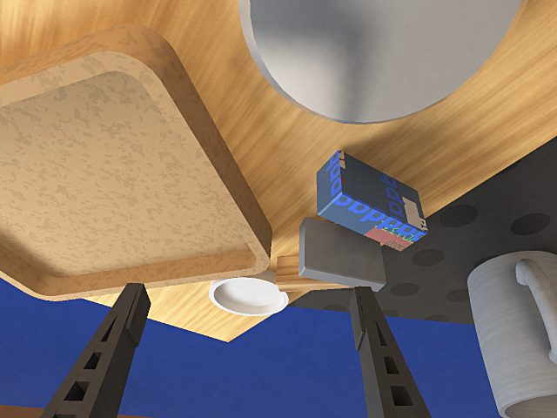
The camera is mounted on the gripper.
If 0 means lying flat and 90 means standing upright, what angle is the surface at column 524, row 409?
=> 90 deg
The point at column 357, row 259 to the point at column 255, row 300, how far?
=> 12 centimetres
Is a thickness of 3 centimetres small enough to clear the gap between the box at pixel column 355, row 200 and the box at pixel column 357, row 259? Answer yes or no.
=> No
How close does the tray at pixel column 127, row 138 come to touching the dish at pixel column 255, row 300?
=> 2 centimetres
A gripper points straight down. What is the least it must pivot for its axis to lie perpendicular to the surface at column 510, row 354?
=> 89 deg
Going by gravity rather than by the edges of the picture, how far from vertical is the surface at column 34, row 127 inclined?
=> 90 deg
